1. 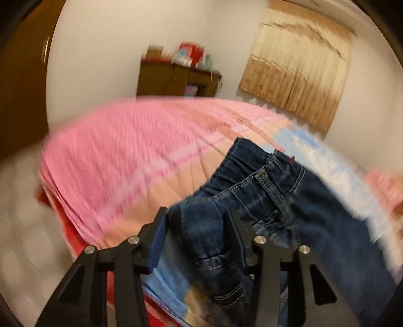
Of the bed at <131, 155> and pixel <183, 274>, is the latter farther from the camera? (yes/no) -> No
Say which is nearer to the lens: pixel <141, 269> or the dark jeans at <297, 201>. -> Pixel <141, 269>
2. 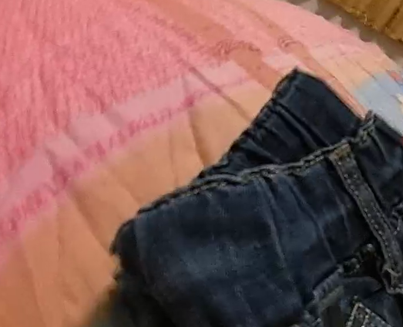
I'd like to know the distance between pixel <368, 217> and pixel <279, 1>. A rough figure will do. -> Around 483 mm
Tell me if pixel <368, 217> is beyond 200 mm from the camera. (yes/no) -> No
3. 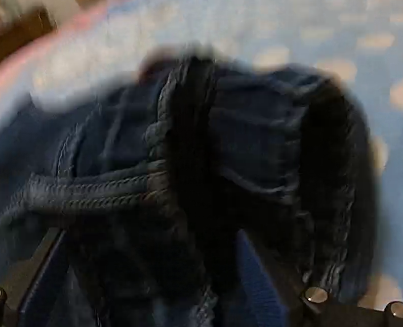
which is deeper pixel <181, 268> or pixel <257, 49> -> Pixel <257, 49>
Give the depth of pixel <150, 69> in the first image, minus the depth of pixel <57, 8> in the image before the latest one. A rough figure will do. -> 1242 mm
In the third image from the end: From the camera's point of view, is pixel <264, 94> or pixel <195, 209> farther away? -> Pixel <264, 94>
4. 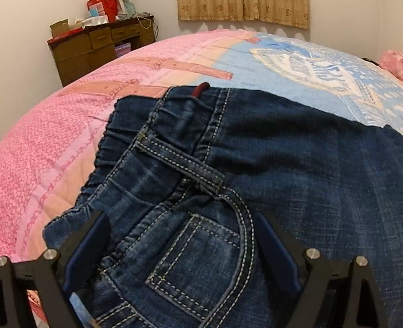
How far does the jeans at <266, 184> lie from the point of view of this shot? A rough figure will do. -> Around 125 mm
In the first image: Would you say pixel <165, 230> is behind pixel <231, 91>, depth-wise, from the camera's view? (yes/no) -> No
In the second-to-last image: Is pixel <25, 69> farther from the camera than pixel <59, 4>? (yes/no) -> No
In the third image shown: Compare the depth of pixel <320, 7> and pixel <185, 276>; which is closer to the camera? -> Pixel <185, 276>
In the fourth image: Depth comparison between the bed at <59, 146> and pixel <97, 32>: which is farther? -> Pixel <97, 32>
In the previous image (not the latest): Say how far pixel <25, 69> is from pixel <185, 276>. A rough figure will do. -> Around 733 mm
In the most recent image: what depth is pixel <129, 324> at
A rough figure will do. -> Around 70 mm
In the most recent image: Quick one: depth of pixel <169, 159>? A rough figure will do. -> Around 128 mm
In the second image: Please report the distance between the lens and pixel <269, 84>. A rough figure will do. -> Around 258 mm
